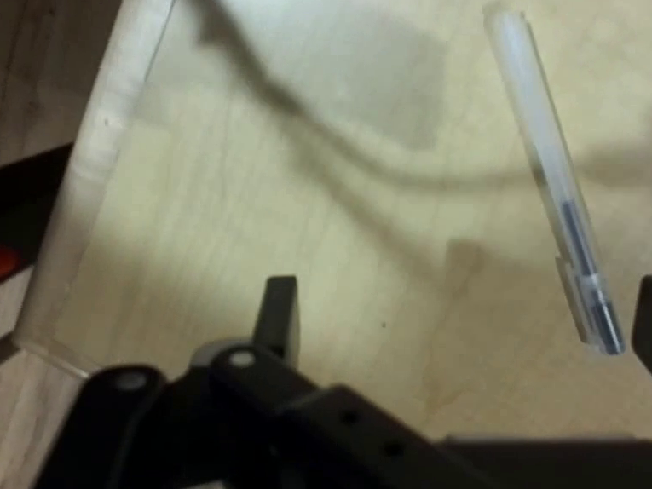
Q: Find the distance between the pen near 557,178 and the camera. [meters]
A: 0.235 meters from the camera.
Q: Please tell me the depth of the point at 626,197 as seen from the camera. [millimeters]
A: Roughly 237 millimeters.
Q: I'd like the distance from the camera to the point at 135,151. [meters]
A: It's roughly 0.276 meters from the lens.
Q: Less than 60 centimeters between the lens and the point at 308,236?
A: yes
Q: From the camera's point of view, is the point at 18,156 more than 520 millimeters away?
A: yes
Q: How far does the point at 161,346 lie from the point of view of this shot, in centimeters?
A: 30.6 centimeters from the camera.
